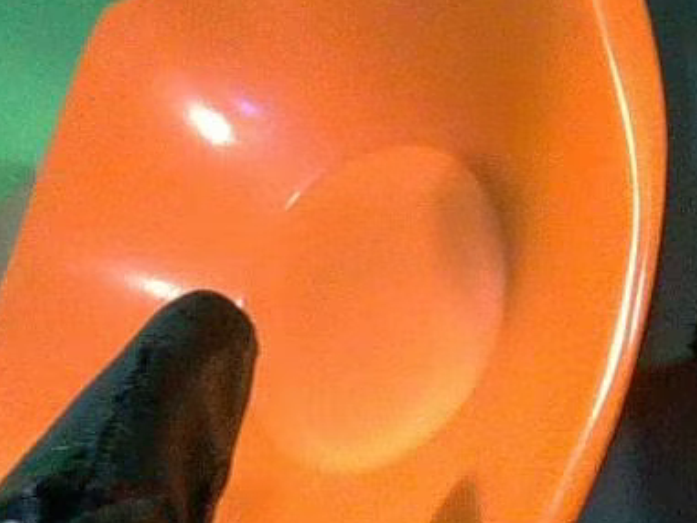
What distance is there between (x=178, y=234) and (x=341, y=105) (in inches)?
2.52

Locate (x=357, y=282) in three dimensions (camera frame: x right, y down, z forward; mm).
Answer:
(3, 5, 190)

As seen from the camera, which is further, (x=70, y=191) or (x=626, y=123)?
(x=70, y=191)

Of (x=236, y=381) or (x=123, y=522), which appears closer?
(x=123, y=522)

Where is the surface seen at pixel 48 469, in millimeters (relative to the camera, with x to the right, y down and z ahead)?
(-26, 18, 67)

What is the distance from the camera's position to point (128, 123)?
22.4 centimetres

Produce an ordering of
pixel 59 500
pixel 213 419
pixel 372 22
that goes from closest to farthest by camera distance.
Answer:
pixel 59 500 < pixel 213 419 < pixel 372 22

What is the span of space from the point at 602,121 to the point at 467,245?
0.234 ft

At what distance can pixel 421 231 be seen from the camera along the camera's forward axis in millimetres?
180

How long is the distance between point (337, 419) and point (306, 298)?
0.121 ft

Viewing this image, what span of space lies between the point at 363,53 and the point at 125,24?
0.246 ft

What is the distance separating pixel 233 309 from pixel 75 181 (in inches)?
5.44

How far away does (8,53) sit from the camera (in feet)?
1.03

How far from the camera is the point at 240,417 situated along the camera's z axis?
0.10m

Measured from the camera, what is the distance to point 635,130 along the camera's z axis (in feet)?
0.30

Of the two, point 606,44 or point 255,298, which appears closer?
point 606,44

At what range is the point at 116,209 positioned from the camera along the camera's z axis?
226 mm

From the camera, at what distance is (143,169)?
0.23 meters

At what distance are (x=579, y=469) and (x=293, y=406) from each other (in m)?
0.11

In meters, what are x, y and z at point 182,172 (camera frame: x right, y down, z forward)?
(-0.049, -0.026, 0.226)

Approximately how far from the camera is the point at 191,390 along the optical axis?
0.08m

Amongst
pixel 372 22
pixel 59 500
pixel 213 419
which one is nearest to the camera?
pixel 59 500

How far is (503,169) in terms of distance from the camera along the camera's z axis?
0.16m
